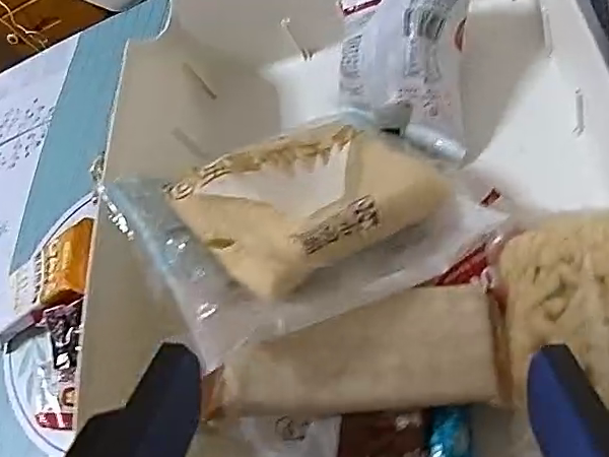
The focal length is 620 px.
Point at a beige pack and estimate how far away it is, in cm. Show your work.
Position in the image: (361, 355)
Edges: (352, 311), (360, 413)
Size in the image = √((360 - 352)² + (413 - 311)²) = 102 px
Real size ≈ 4.2 cm
Depth = focal length × real size / size in the image = 620 × 4.2 / 102 = 25.5 cm
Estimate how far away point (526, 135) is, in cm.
32.8
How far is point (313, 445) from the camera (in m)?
0.237
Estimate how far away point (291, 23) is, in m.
0.395
